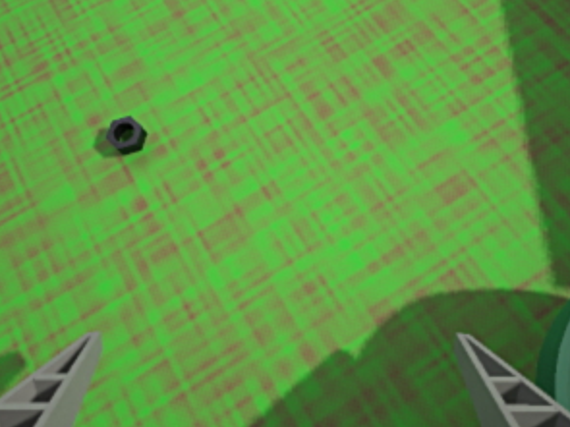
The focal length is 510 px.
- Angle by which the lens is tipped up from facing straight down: 17 degrees
